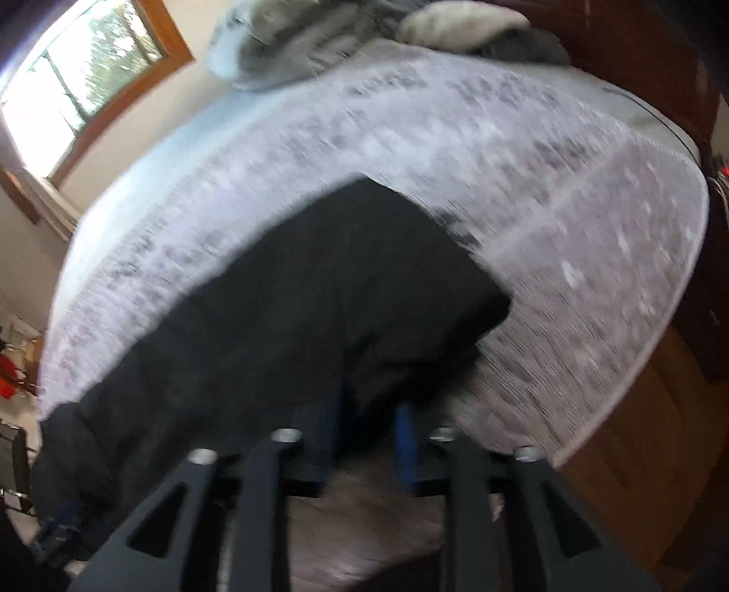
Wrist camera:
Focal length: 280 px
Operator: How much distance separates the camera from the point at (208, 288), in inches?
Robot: About 8.6 inches
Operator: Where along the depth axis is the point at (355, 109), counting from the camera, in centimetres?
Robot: About 37.4 centimetres
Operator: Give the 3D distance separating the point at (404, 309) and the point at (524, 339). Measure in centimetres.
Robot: About 9.0 centimetres
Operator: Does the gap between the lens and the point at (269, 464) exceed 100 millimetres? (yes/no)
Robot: No
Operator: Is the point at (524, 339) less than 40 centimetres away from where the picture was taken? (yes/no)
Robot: Yes
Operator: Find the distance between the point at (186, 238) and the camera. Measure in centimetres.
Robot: About 33.5 centimetres
